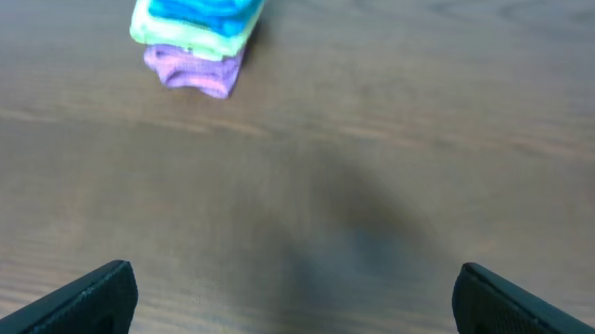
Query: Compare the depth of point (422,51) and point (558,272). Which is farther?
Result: Point (422,51).
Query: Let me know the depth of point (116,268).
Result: 3.4 in.
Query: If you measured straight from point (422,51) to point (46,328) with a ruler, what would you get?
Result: 17.7 in.
